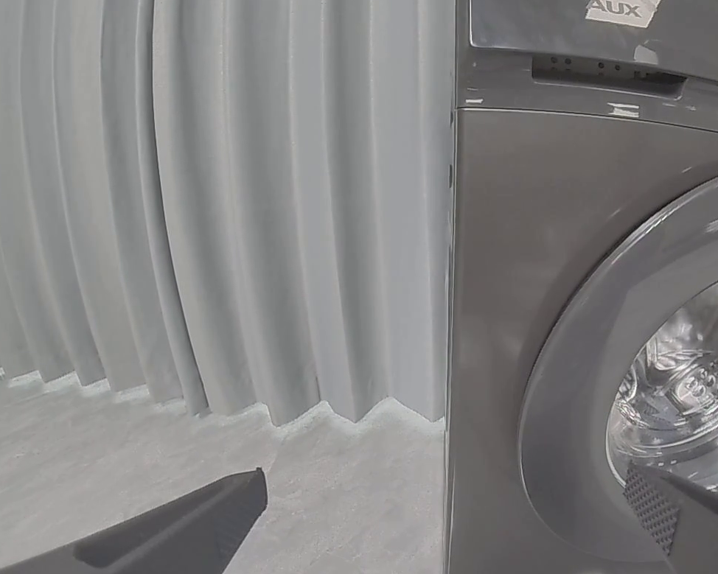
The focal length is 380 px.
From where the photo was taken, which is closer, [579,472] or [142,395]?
[579,472]

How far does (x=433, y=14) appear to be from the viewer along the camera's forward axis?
64.2 centimetres

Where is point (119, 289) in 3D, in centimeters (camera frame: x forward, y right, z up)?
(100.0, -66.4, -0.7)

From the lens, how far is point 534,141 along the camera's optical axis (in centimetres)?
24.5

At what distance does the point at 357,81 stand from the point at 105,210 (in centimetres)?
69.6

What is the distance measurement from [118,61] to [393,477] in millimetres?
1150

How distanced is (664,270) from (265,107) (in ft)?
2.642

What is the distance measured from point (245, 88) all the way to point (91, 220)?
56.2cm

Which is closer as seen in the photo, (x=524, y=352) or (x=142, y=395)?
(x=524, y=352)

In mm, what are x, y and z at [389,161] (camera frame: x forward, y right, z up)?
(780, 59, 262)

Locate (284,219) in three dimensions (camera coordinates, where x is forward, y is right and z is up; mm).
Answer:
(883, -174, 154)

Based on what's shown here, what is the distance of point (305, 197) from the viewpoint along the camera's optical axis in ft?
2.762

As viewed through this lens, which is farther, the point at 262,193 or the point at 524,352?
the point at 262,193

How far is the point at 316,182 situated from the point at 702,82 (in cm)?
71.4

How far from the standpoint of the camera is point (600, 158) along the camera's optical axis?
236mm

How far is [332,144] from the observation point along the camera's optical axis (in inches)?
30.35

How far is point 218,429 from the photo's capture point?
1.011 metres

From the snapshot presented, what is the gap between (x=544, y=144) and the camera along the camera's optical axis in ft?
0.799

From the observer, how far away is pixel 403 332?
0.905 meters

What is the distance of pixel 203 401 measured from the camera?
3.448 ft

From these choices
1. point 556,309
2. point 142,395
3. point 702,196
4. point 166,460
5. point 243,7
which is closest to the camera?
point 702,196

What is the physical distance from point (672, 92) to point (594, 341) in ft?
0.667

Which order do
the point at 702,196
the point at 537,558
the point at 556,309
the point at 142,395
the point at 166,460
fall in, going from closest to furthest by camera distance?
the point at 702,196 < the point at 556,309 < the point at 537,558 < the point at 166,460 < the point at 142,395
